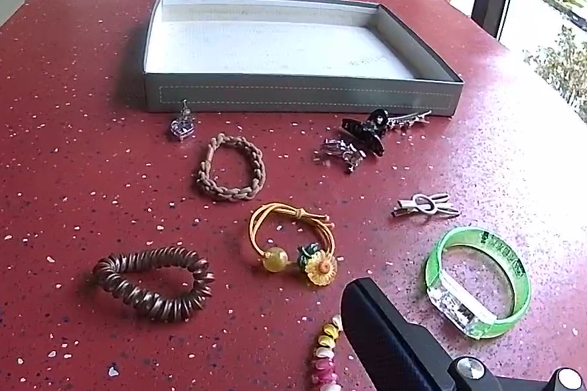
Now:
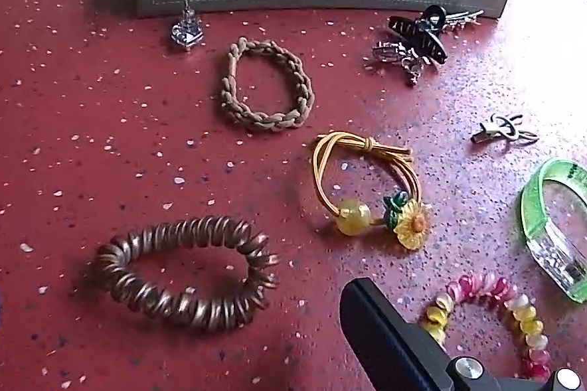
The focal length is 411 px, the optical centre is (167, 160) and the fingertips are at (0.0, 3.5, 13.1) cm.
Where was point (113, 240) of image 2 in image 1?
[109, 256]
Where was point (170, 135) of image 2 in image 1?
[159, 198]
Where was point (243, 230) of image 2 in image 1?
[193, 255]
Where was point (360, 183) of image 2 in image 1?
[288, 239]
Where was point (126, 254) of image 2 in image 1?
[117, 266]
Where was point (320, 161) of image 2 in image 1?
[256, 222]
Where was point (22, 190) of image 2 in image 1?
[52, 223]
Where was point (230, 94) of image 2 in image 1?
[204, 173]
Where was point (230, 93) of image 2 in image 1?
[204, 173]
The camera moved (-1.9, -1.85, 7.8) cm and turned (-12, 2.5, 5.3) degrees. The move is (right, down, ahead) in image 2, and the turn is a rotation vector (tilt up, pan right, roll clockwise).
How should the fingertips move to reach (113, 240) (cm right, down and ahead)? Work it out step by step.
Match in image 1: (109, 256)
Lens distortion: small
Corrected for the turn = (109, 256) rotated by (12, -2.5, -5.3) degrees = (97, 174)
Shift in y = 174 - 240 = -66 px
Pixels from centre = 174 - 160 = 14 px
Depth = (focal length * move down - pixels from centre * move ahead) / shift = (411 * (-1.85) - 14 * 7.8) / (-66) = (-760.35 - 109.2) / (-66) = -869.55 / (-66) = 13.2 cm
Right of the camera = (x - centre x) * depth / focal length = (113 - 167) * 13.2 / 411 = -1.7 cm
Down from the camera = (y - centre y) * depth / focal length = (240 - 160) * 13.2 / 411 = 2.6 cm
Offset = (right, down, depth) - fingertips = (-1.7, 2.6, 13.2) - (0.0, 3.5, 13.1) = (-1.7, -0.9, 0.1) cm
If I closed now, would that point be between the fingertips? yes
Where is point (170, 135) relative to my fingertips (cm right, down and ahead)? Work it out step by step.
Match in image 1: (159, 198)
Lens distortion: too large to triangulate
Depth by eye ~ 18.3 cm
Right of the camera = (x - centre x) * depth / focal length = (170 - 167) * 18.3 / 411 = 0.1 cm
Down from the camera = (y - centre y) * depth / focal length = (135 - 160) * 18.3 / 411 = -1.1 cm
Offset = (right, down, depth) - fingertips = (0.1, -1.1, 18.3) - (0.0, 3.5, 13.1) = (0.1, -4.6, 5.2) cm
If I closed now, would that point be between the fingertips? no
